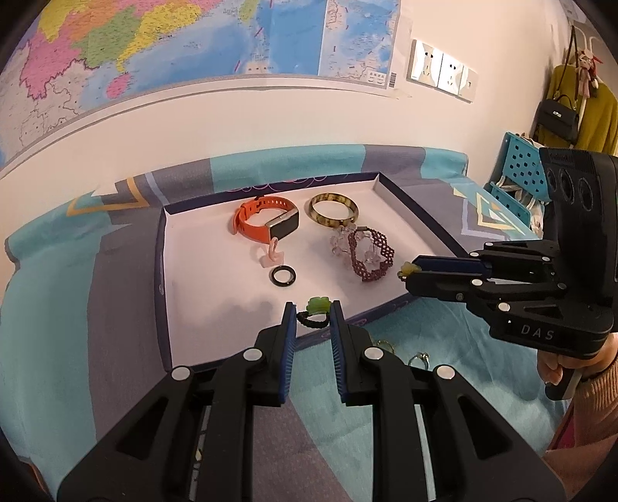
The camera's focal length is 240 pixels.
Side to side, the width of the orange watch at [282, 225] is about 70 mm.
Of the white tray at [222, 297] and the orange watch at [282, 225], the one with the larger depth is the orange watch.
